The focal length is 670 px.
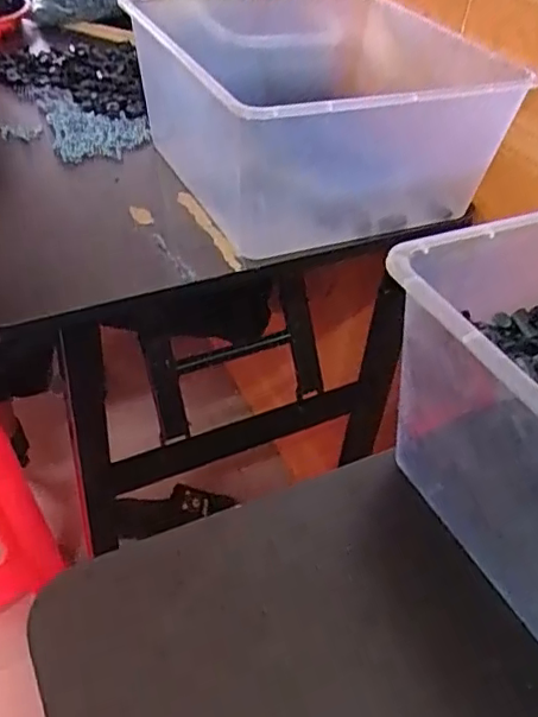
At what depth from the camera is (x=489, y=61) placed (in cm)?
60.0

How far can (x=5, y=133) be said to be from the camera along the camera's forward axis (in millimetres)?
679

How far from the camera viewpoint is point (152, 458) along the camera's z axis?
2.277 ft

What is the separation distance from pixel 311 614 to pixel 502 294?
0.695 feet

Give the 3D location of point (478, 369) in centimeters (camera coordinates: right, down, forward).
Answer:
(9.6, 0.5, 30.6)

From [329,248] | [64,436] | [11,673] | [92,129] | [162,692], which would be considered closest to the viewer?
[162,692]

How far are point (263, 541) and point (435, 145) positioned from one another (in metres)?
0.371

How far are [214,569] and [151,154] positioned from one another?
473mm

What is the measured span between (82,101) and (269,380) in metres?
0.582

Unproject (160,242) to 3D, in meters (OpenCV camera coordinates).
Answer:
(-0.092, -0.099, 0.566)

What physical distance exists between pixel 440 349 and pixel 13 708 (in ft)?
3.049

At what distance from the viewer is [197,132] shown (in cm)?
68.9

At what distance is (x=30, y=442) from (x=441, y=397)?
100.4 cm

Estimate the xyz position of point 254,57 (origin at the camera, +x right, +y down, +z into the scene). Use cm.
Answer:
(-1.6, -33.5, 73.1)

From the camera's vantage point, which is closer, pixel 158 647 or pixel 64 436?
pixel 158 647

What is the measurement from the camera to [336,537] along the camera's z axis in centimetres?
38.0

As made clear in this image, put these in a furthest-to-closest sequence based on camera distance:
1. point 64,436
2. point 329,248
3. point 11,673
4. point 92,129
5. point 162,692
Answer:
1. point 64,436
2. point 11,673
3. point 92,129
4. point 329,248
5. point 162,692

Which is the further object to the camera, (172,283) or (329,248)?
(329,248)

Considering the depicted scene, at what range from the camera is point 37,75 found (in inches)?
30.07

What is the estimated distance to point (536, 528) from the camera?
0.309 m

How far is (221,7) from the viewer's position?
0.657 meters

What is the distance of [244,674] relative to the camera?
358 millimetres
